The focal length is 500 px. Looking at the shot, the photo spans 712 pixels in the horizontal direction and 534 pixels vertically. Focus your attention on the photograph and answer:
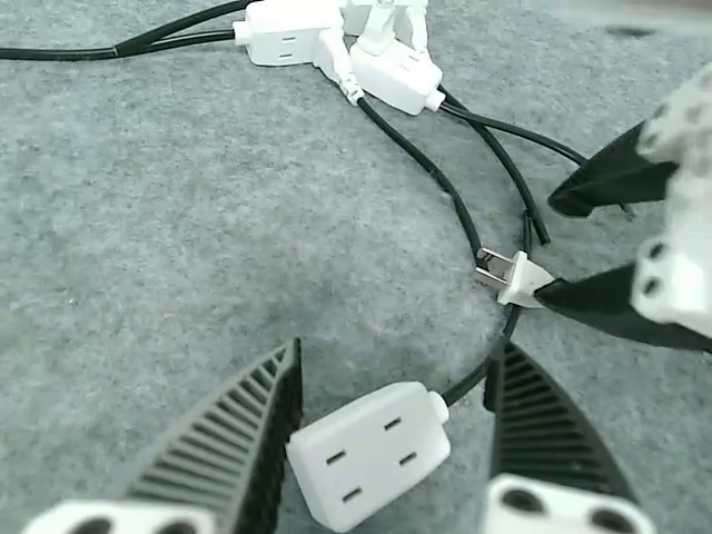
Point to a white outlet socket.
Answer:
(374, 450)

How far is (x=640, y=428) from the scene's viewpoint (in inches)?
7.22

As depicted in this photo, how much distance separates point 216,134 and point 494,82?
119mm

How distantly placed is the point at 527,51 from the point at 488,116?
0.044m

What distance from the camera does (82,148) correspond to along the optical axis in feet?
0.537

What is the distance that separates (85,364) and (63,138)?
73 mm

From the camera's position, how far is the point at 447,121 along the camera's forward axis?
8.05 inches

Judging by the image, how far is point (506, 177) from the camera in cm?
20.5

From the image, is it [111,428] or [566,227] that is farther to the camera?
[566,227]

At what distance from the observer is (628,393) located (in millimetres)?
187

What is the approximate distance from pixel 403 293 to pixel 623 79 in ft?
0.524

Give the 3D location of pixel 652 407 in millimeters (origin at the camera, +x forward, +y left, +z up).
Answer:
(188, -113, -53)

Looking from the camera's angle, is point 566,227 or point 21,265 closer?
point 21,265

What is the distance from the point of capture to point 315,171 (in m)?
0.183

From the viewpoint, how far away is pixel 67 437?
13.8cm

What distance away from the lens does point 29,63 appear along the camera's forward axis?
0.548ft

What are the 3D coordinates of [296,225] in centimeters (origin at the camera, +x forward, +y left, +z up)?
(17.5, 1.7, 1.3)
